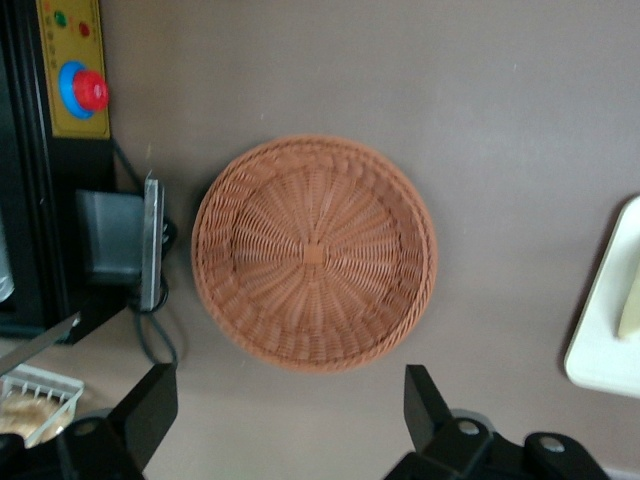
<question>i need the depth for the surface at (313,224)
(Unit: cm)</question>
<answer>48.7</answer>
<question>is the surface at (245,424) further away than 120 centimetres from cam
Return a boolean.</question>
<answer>false</answer>
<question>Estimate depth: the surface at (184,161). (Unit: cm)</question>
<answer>49.7</answer>
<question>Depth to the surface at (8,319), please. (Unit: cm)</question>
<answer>41.5</answer>
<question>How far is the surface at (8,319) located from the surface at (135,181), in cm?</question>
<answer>20.8</answer>
